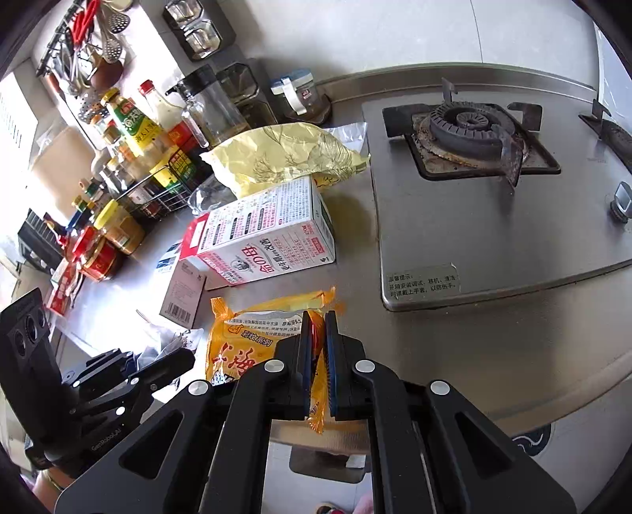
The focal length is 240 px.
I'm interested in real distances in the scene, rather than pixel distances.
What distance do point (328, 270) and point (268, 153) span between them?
11.8 centimetres

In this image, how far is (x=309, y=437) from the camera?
138mm

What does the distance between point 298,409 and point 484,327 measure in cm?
14.4

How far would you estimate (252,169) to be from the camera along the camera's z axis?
199mm

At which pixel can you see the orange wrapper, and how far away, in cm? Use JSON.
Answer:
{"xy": [252, 336], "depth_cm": 12.2}

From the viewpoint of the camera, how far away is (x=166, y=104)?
1.056ft

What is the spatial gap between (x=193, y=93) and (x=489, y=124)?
420 mm

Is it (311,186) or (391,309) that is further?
(311,186)

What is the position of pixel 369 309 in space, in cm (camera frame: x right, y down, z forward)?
(4.1, 3.7, 18.0)

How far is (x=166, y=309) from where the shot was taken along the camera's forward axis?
203mm

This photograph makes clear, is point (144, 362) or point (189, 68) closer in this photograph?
point (144, 362)

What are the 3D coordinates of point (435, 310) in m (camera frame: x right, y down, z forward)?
(0.087, 0.036, 0.159)

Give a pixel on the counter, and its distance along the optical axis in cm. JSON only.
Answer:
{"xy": [473, 348], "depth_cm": 13.3}

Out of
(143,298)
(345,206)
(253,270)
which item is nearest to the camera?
(253,270)

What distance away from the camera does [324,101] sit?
16.81 inches

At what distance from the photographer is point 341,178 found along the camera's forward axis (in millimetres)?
205

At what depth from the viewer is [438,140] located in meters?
0.24

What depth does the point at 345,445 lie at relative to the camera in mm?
127

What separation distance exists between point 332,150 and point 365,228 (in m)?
0.08
